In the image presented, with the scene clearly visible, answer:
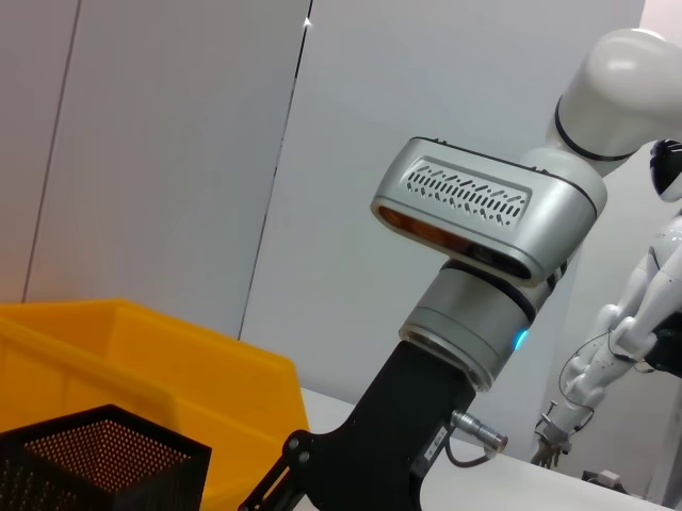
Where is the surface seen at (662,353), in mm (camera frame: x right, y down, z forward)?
(945, 277, 1888)

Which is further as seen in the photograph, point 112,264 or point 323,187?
point 323,187

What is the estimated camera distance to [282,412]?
488 mm

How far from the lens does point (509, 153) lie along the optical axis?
79.2 centimetres

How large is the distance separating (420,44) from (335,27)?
0.371ft

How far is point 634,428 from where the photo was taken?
248.6cm

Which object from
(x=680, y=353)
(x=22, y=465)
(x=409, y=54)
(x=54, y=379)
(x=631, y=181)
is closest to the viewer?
(x=22, y=465)

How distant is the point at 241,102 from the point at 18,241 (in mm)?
327

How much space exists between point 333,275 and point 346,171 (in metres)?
0.136

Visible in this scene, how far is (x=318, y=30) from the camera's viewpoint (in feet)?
2.764

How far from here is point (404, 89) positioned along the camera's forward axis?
2.685 feet

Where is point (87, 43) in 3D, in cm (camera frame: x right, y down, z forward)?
(-18.6, -16.3, 49.7)

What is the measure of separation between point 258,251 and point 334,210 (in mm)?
119

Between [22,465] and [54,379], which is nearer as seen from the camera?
[22,465]

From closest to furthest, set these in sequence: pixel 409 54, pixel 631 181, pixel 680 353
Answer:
pixel 409 54 → pixel 680 353 → pixel 631 181

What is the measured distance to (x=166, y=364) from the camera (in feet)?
1.764

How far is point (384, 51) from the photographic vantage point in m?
0.823

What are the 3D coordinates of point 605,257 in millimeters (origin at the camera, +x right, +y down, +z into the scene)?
(1047, -4, 2521)

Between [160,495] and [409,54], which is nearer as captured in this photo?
[160,495]

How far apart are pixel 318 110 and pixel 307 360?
331mm

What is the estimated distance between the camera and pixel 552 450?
1997 millimetres

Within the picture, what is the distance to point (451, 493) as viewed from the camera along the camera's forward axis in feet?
2.035

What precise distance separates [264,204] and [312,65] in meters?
0.192
